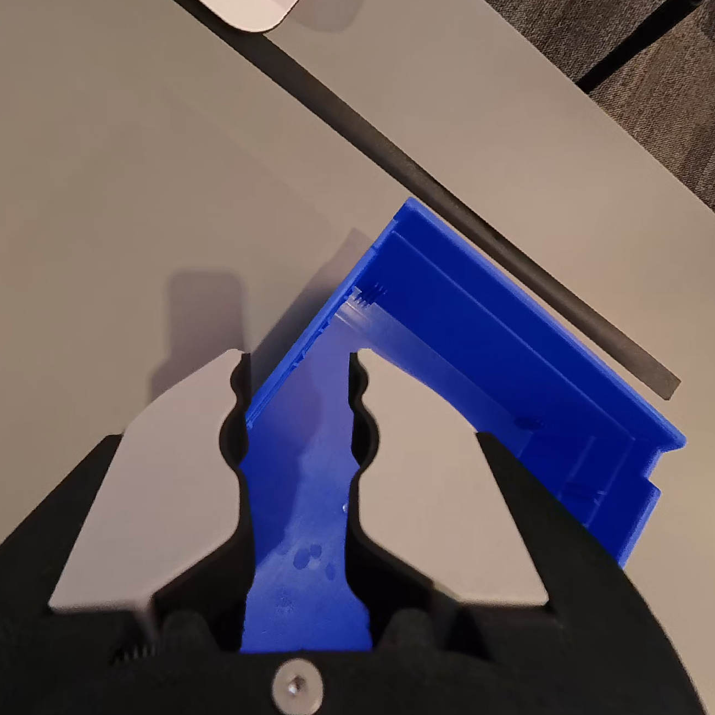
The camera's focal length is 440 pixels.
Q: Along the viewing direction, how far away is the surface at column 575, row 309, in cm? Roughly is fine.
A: 40 centimeters.
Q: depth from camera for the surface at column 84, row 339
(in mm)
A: 263 millimeters.
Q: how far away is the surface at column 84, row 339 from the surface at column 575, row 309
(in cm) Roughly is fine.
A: 38 centimeters.
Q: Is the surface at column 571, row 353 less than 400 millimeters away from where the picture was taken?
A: Yes.
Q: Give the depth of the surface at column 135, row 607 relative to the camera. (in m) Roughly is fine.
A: 0.06 meters.
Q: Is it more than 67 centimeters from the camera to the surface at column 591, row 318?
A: No.
